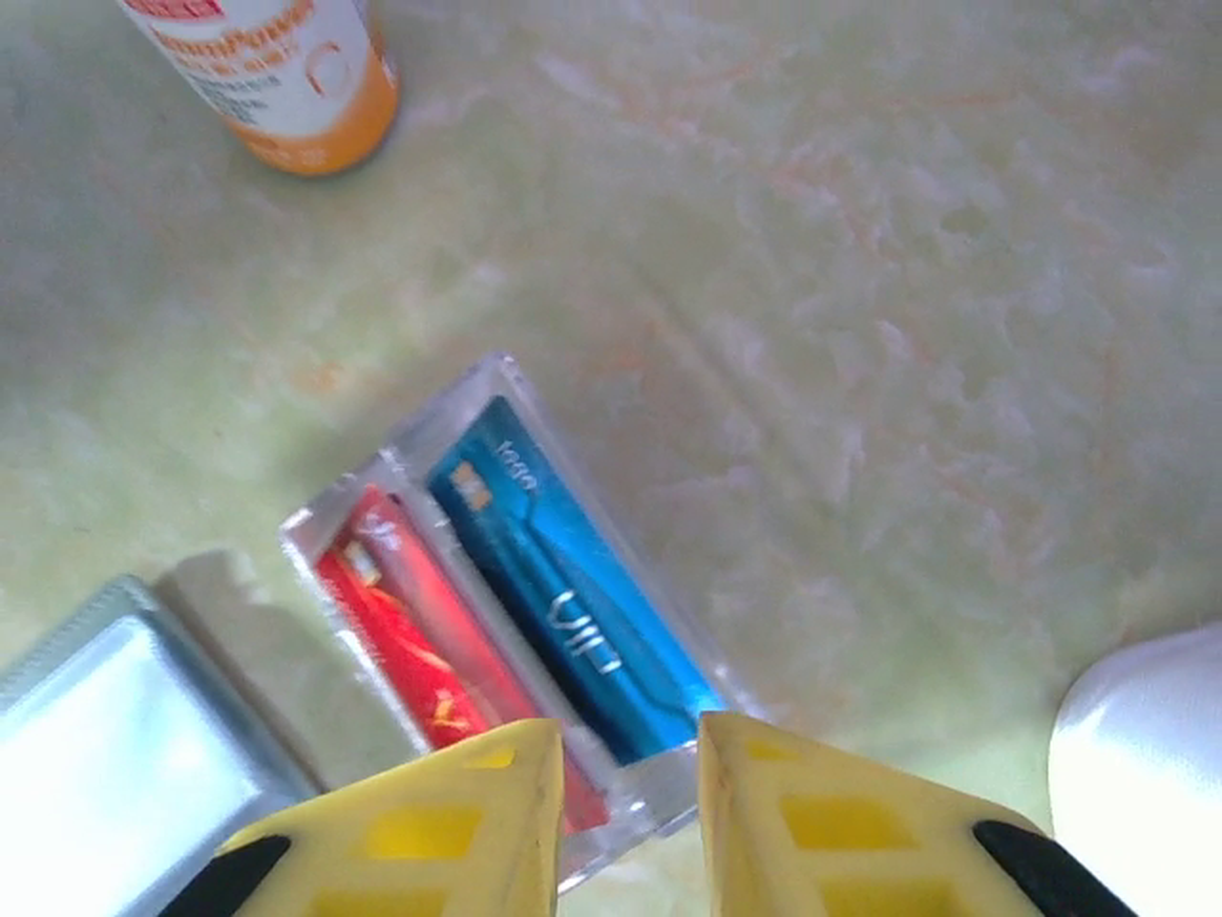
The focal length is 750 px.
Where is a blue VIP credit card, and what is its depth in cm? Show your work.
Position in the image: (554, 572)
Edges: (459, 439), (677, 744)
Apparent size = sqrt((677 - 459)**2 + (744 - 439)**2) = 375 px
True size ~ 8.0 cm
Depth = focal length * true size / apparent size = 750 * 8.0 / 375 = 16.0 cm
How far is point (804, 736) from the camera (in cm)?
20.9
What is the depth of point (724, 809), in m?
0.074
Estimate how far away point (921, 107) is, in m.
0.234
